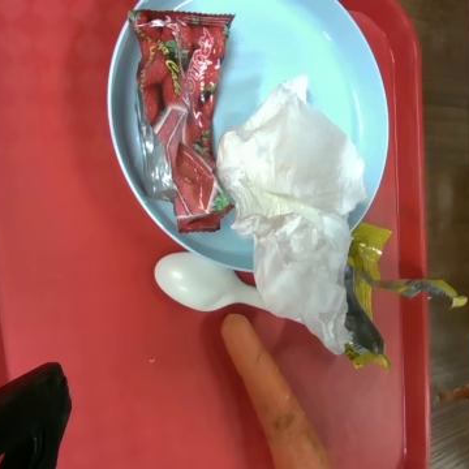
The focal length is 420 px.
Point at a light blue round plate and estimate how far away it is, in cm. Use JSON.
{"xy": [295, 37], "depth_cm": 27.6}
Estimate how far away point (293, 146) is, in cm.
22.8
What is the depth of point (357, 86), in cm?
29.4
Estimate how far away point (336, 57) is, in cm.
28.9
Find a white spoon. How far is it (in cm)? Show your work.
Location: (199, 284)
Edge pixels: (156, 264), (241, 303)
Apparent size = sqrt((241 - 156)**2 + (303 - 264)**2) = 94 px
True size ~ 5.8 cm
Distance from the camera = focal length * true size / apparent size = 420 * 5.8 / 94 = 25.9 cm
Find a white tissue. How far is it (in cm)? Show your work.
Location: (289, 158)
Edge pixels: (262, 105), (345, 313)
Apparent size = sqrt((345 - 262)**2 + (313 - 105)**2) = 224 px
True size ~ 13.0 cm
Distance from the camera = focal length * true size / apparent size = 420 * 13.0 / 224 = 24.4 cm
